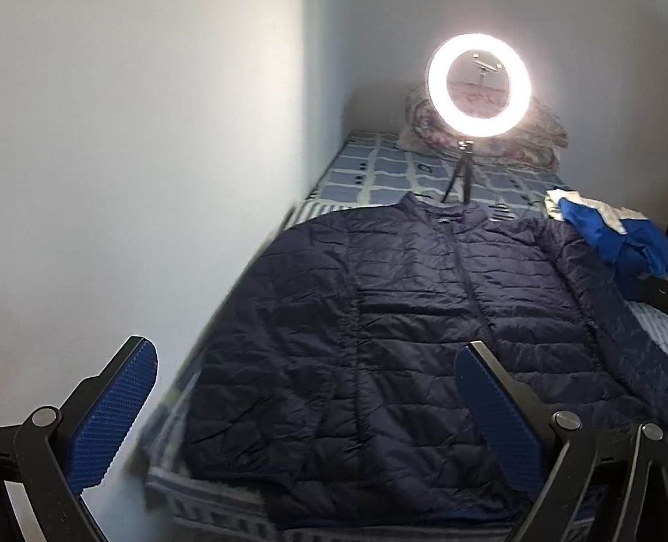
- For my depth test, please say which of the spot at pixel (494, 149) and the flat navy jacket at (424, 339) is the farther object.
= spot at pixel (494, 149)
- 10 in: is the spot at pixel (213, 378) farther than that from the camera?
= Yes
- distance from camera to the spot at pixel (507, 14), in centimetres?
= 130.7
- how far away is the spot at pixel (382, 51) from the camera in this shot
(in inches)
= 60.6
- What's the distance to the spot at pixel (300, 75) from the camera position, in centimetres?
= 79.1
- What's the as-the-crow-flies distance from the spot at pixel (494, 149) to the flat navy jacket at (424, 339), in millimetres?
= 1129
